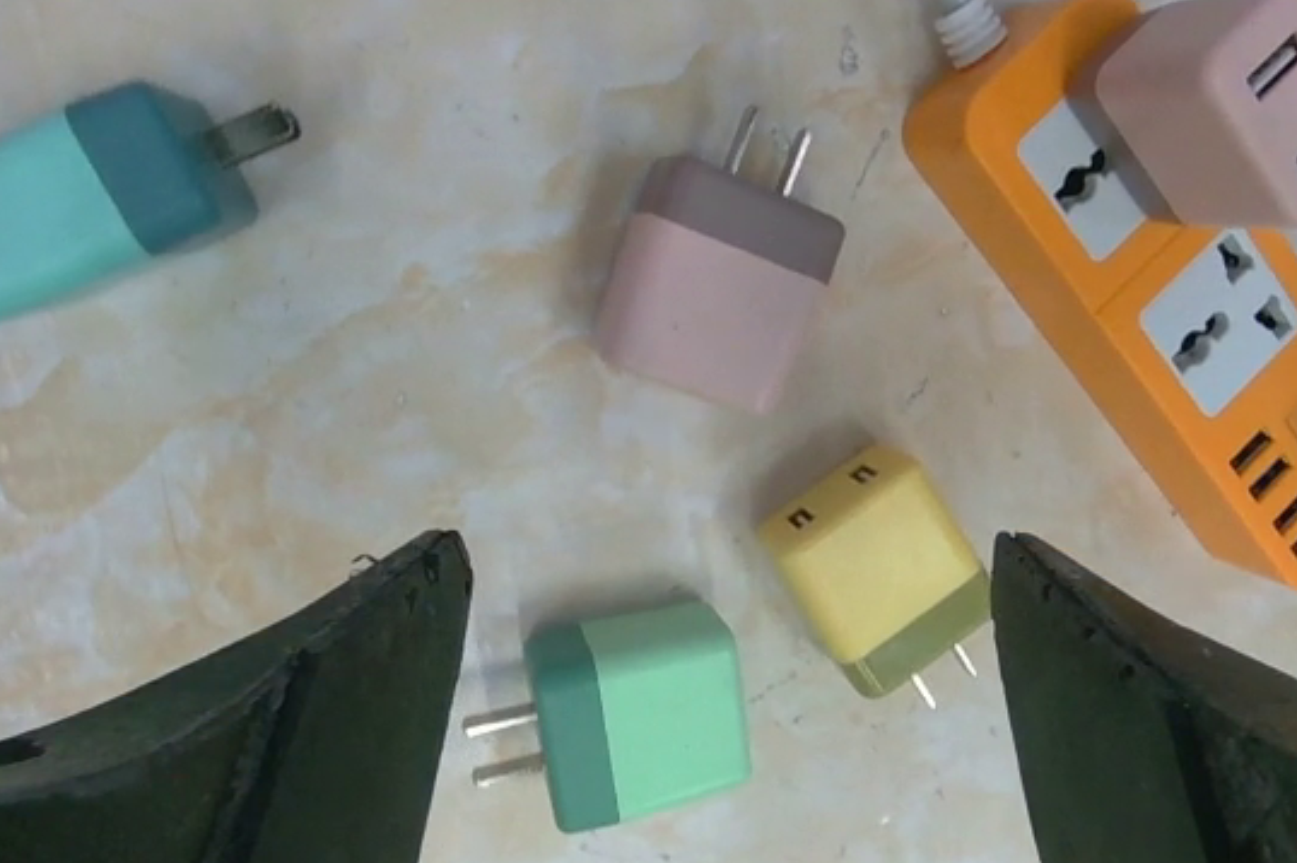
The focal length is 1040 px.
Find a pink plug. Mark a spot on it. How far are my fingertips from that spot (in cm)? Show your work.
Where the fingertips would meet: pixel (728, 563), depth ~ 14.9 cm
Pink plug: pixel (729, 251), depth ~ 21.1 cm
Forward = object depth - fingertip depth = 21.1 - 14.9 = 6.2 cm
Right of the fingertips ~ 0.0 cm
Down from the fingertips ~ -5.5 cm
Distance = sqrt(forward**2 + right**2 + down**2) = sqrt(6.2**2 + 0.0**2 + (-5.5)**2) = 8.3 cm
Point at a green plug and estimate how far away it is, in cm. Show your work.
Pixel: (637, 709)
Edges: (587, 620), (625, 821)
Apparent size = sqrt((625 - 587)**2 + (821 - 620)**2) = 205 px
Physical size ~ 4.5 cm
Depth = focal length * physical size / apparent size = 1040 * 4.5 / 205 = 22.8 cm
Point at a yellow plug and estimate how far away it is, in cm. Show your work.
Pixel: (878, 565)
Edges: (824, 481), (936, 658)
Apparent size = sqrt((936 - 824)**2 + (658 - 481)**2) = 209 px
Physical size ~ 4.8 cm
Depth = focal length * physical size / apparent size = 1040 * 4.8 / 209 = 23.9 cm
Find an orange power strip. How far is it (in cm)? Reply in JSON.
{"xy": [1182, 316], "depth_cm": 23.7}
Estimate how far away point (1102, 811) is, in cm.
10.6
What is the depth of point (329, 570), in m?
0.229
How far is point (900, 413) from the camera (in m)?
0.257
